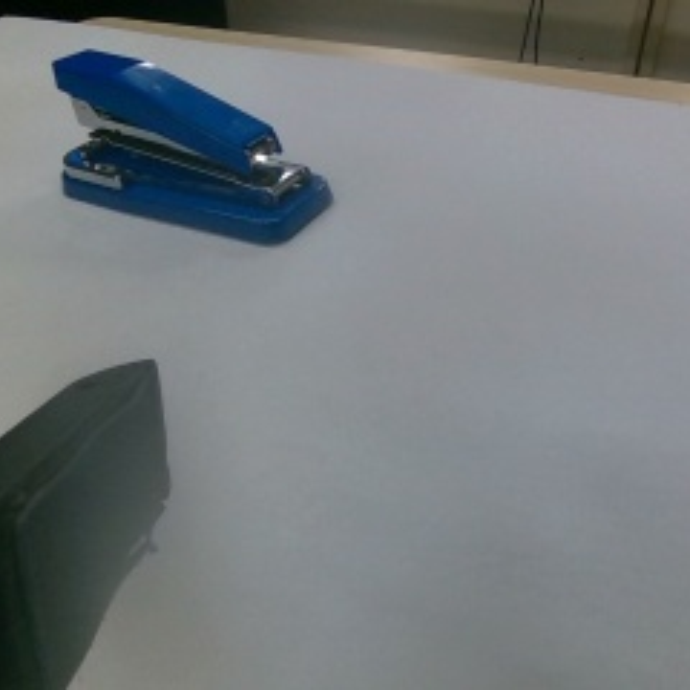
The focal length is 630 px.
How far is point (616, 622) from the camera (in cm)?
14.2
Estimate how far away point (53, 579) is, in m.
0.062
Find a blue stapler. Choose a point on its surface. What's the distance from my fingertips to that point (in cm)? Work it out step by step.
Where the fingertips would meet: pixel (439, 380), depth: about 11.2 cm
Blue stapler: pixel (176, 165), depth: about 27.9 cm
Forward = object depth - fingertip depth = 27.9 - 11.2 = 16.7 cm
Right of the fingertips: about -10.4 cm
Down from the fingertips: about -8.7 cm
Straight-line distance = sqrt(forward^2 + right^2 + down^2) = sqrt(16.7^2 + (-10.4)^2 + (-8.7)^2) = 21.5 cm
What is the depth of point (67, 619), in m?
0.065
